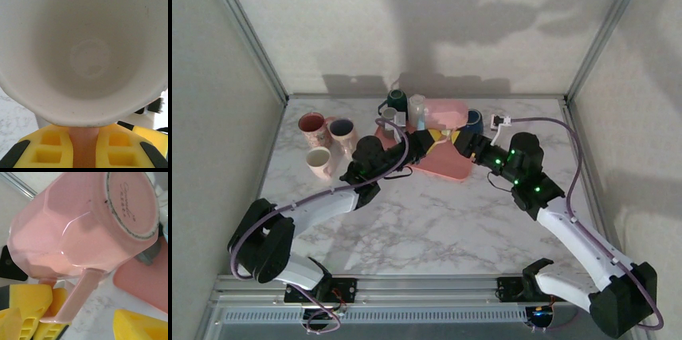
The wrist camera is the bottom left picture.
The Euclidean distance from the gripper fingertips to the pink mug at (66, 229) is 48 millimeters.
